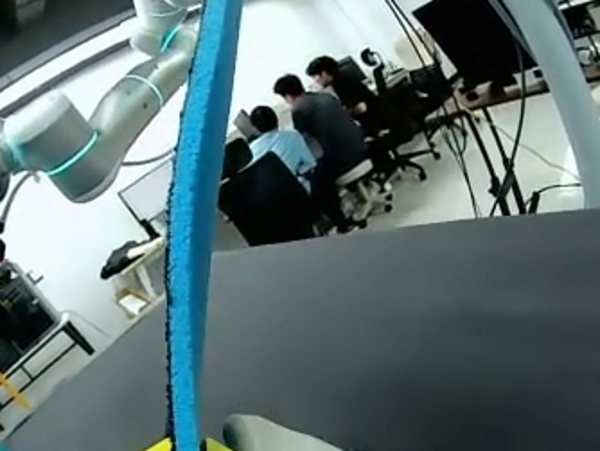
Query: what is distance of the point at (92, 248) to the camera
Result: 2785 mm
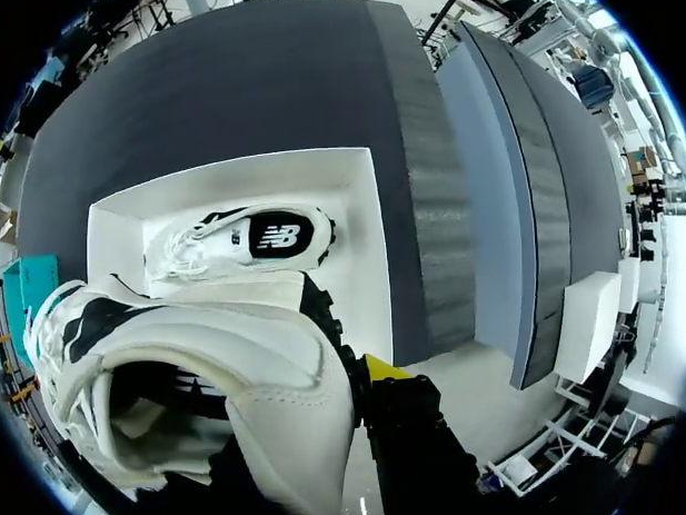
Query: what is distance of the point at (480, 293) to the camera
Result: 427 mm
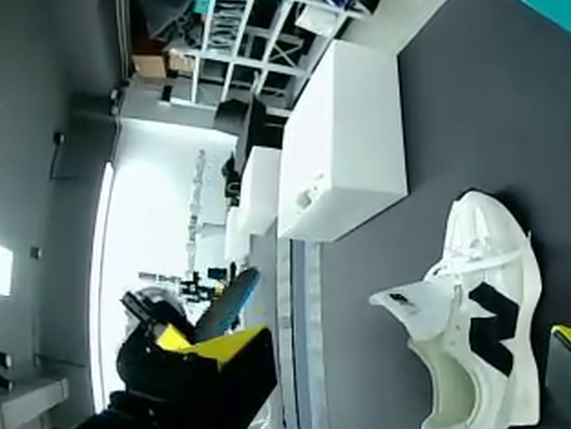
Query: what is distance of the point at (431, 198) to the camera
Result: 556 mm
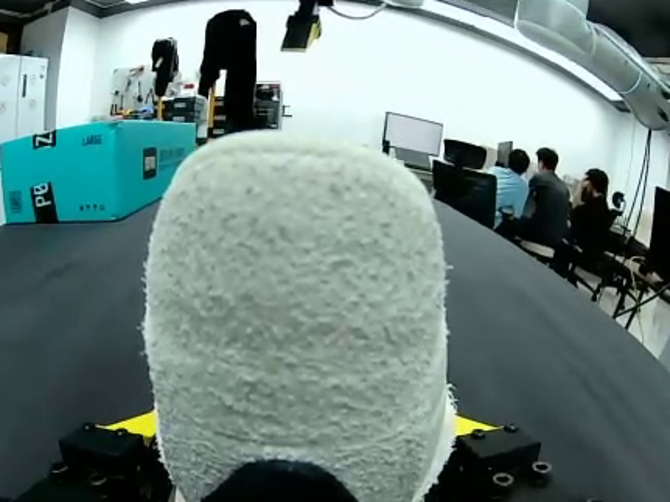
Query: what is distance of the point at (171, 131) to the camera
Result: 591 mm
